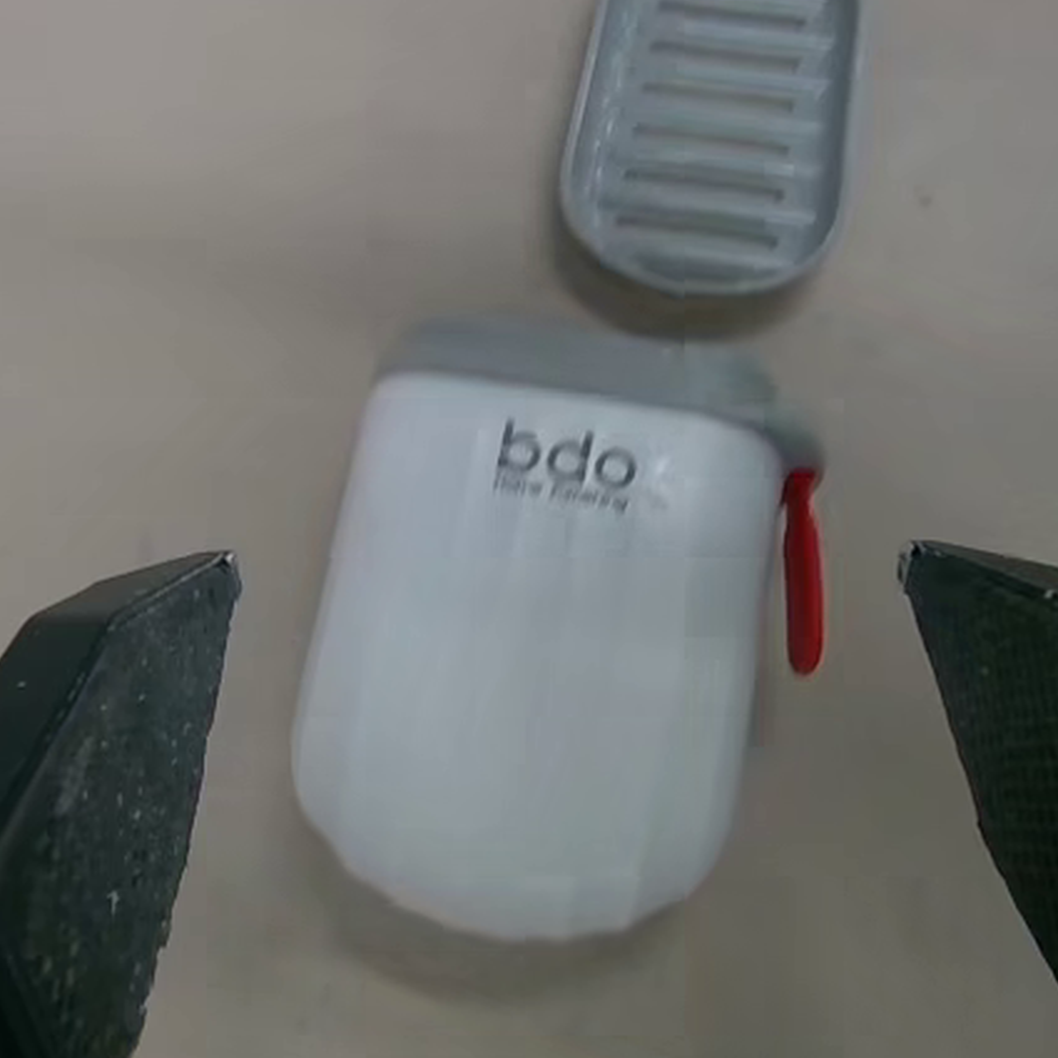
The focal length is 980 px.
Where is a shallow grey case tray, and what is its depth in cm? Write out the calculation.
Pixel: (705, 158)
Edges: (581, 86), (846, 130)
Apparent span = sqrt((846 - 581)^2 + (130 - 86)^2) = 269 px
Real span: about 5.5 cm
Distance from the camera = focal length * real span / apparent span = 980 * 5.5 / 269 = 20.0 cm
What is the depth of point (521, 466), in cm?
13.7
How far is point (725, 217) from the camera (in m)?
0.191
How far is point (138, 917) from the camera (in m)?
0.073
